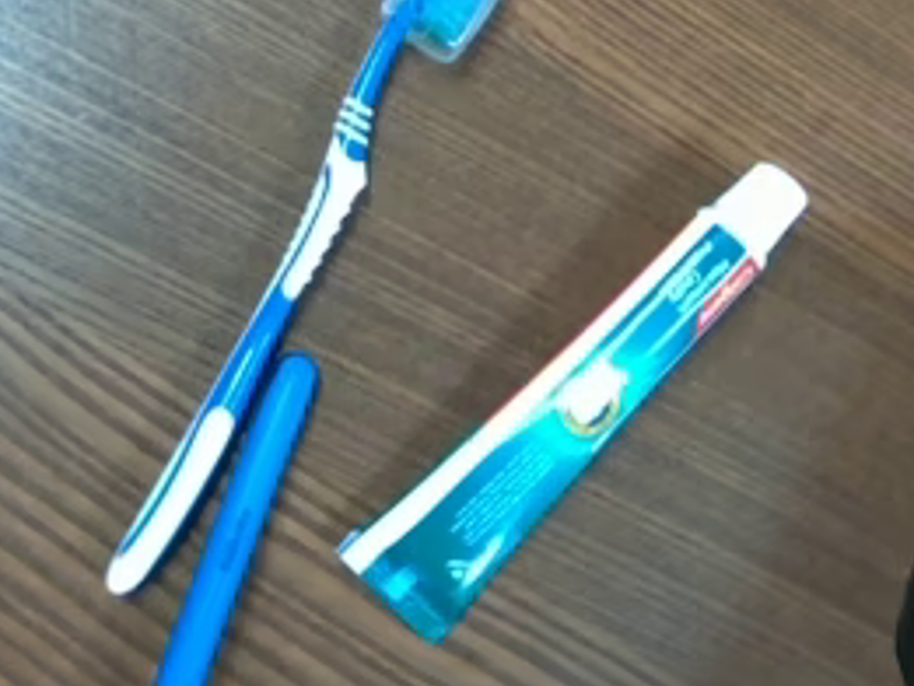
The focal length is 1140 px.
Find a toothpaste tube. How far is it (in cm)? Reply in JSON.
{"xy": [425, 558], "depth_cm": 27.3}
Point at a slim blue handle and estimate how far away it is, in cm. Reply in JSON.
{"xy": [239, 523], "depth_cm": 26.3}
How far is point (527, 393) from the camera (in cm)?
27.5
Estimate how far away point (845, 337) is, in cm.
30.0
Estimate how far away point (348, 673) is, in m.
0.275
